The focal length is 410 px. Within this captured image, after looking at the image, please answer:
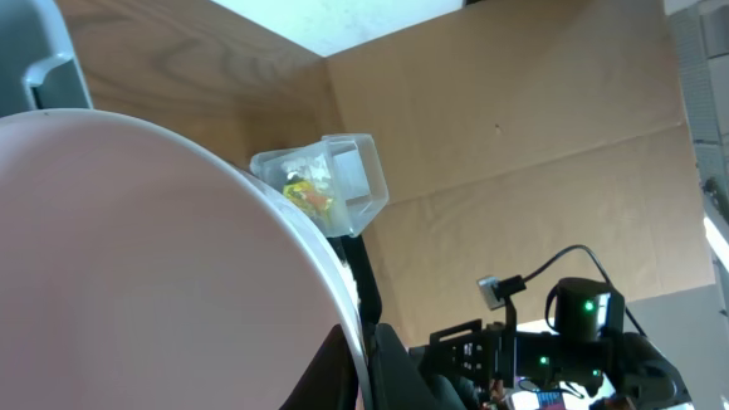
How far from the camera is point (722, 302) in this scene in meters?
2.613

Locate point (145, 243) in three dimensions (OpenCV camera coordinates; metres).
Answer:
(-0.067, 0.012, 0.123)

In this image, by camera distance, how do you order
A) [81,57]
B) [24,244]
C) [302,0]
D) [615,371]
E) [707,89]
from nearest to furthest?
[24,244], [81,57], [615,371], [302,0], [707,89]

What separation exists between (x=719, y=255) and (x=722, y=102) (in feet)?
3.083

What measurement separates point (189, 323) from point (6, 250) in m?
0.056

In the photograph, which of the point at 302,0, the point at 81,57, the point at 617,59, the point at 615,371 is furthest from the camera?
the point at 617,59

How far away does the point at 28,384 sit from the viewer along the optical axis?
122 millimetres

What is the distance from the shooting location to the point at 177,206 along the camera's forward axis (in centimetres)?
12.1

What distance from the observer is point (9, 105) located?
17.1 cm

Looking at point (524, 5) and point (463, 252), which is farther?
point (463, 252)

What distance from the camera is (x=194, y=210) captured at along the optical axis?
12.1 cm

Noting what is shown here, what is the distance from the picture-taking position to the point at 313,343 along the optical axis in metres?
0.124

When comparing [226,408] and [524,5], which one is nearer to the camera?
[226,408]

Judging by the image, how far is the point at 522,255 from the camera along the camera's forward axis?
1026 mm

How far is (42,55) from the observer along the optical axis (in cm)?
16.5

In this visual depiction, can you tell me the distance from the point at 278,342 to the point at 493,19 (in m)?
0.987

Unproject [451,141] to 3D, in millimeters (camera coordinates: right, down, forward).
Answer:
(212, -155, 999)

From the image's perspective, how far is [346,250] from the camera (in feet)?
2.535

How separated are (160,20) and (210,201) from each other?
1.286 feet

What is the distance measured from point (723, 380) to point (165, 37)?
3.676 m

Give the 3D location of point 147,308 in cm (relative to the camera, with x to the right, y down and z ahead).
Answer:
(-6.8, 3.2, 12.6)

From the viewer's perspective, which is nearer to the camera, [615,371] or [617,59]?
[615,371]

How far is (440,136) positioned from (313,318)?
924mm
